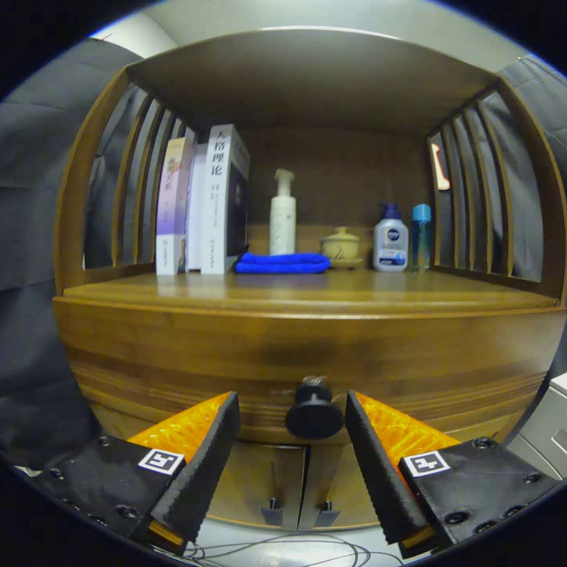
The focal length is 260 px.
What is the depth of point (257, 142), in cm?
46.7
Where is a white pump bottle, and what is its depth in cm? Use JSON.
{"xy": [283, 214], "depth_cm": 39.9}
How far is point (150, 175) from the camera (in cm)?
31.7
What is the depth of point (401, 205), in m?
0.489
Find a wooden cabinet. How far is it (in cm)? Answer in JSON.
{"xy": [310, 346], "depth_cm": 17.0}
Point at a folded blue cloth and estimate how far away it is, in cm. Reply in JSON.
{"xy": [283, 262], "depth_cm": 35.1}
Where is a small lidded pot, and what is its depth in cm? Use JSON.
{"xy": [342, 246], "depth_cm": 41.1}
